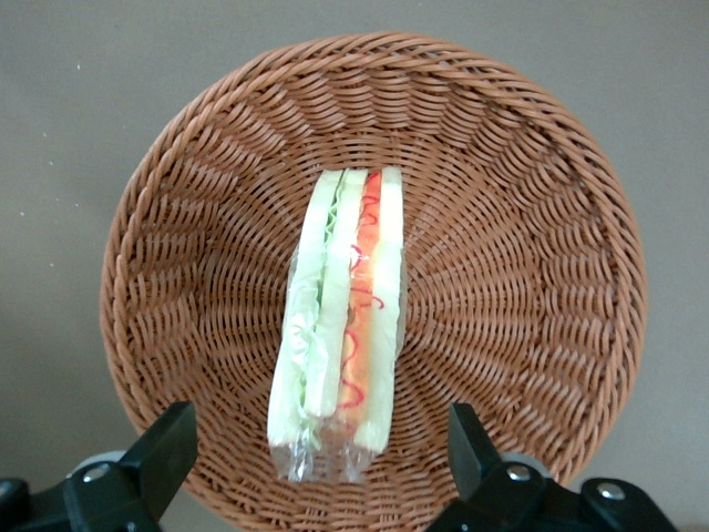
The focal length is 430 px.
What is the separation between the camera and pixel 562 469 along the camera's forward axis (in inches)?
9.55

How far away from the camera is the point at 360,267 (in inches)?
7.40

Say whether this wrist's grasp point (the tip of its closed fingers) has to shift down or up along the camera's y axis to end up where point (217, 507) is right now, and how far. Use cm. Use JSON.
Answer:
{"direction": "down", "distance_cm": 8.5}

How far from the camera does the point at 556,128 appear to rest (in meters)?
0.214

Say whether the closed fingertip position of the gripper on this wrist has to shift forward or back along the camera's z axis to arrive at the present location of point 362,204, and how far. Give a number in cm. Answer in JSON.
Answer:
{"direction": "forward", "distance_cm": 4.6}

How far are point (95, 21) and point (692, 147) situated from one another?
0.379m

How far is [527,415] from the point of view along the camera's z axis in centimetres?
26.6

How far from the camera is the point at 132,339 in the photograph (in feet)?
0.788

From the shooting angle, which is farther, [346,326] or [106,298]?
[106,298]

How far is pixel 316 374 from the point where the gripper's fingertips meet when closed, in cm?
1.4

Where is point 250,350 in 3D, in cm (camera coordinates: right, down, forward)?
(-6.9, 5.1, 27.7)

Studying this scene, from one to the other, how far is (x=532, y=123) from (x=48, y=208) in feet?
0.973

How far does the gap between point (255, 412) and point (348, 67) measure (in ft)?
0.706

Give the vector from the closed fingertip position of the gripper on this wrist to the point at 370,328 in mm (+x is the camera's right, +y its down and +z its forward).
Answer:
(17, -29, 15)

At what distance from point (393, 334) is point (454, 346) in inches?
4.35

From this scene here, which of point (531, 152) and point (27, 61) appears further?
point (27, 61)

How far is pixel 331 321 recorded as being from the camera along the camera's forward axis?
0.175 meters

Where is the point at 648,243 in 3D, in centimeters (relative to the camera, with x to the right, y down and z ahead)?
(19.2, -1.9, 28.2)

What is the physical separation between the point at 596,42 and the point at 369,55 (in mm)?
155

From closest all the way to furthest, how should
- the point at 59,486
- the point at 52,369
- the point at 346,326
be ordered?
the point at 59,486
the point at 346,326
the point at 52,369

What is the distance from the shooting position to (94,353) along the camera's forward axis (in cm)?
29.1

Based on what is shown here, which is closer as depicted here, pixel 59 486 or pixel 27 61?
pixel 59 486

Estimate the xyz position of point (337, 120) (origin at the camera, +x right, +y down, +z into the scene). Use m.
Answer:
(-0.011, -0.085, 0.241)

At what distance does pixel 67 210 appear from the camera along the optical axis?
0.905 ft

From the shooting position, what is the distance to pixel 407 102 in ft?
0.761

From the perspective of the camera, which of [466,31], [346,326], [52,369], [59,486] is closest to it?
[59,486]

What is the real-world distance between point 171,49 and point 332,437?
245 mm
